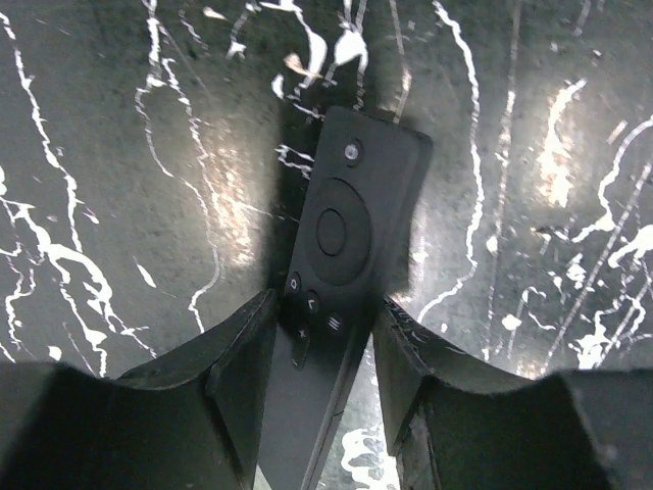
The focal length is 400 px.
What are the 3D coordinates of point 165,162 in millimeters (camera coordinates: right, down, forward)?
(-55, -29, 133)

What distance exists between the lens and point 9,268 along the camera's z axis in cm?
15.1

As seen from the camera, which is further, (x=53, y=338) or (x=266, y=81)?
(x=53, y=338)

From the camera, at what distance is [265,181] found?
0.443 feet

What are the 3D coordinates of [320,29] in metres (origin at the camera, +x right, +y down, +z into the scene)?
(-0.002, -0.065, 0.116)

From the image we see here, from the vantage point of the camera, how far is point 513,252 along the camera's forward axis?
14.5 cm

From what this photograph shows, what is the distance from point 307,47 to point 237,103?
0.03m

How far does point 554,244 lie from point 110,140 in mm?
158

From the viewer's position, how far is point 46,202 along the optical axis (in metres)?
0.14

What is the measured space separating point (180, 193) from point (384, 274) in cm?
7.6

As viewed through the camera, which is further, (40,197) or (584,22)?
(40,197)

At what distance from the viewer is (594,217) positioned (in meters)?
0.14

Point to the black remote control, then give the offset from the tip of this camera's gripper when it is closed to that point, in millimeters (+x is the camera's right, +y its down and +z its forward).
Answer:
(342, 225), offset (6, -26, -30)

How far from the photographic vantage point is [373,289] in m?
0.12

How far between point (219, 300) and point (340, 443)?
0.302 feet

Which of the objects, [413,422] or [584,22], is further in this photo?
[584,22]

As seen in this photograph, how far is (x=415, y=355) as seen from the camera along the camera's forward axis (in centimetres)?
8.7

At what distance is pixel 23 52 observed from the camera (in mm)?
120
